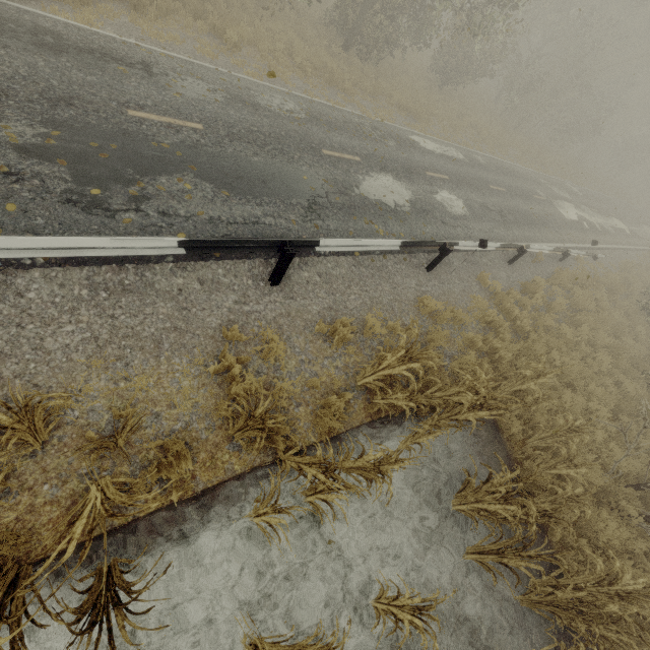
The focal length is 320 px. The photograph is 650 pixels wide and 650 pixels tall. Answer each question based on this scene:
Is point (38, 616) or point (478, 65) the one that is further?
point (478, 65)

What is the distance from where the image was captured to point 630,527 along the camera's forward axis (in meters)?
6.85

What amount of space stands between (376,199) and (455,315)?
4182mm

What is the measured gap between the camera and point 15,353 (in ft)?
12.8

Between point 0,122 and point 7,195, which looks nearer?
point 7,195

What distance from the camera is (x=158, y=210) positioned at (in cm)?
581

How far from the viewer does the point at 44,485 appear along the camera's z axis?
3.42 meters

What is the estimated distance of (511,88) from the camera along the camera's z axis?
89.7 ft

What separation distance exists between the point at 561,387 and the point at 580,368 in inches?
29.8

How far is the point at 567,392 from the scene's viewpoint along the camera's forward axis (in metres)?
8.68

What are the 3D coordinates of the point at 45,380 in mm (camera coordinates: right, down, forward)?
(-3355, 664, 3896)

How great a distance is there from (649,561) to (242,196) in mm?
11676

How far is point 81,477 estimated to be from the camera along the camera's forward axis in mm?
3584

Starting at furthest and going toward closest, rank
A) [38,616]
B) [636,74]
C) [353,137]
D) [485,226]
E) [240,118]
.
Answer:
[636,74] → [485,226] → [353,137] → [240,118] → [38,616]

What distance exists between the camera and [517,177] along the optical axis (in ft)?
63.9

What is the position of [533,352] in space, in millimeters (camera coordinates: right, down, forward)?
(5704, 763, 8883)

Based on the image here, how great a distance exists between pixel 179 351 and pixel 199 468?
167cm

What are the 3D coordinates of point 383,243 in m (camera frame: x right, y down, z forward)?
(1.33, -1.86, 7.38)

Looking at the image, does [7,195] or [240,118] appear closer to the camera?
[7,195]

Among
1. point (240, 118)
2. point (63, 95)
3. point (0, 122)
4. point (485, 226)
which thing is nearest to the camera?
point (0, 122)

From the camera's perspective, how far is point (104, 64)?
7.34 meters
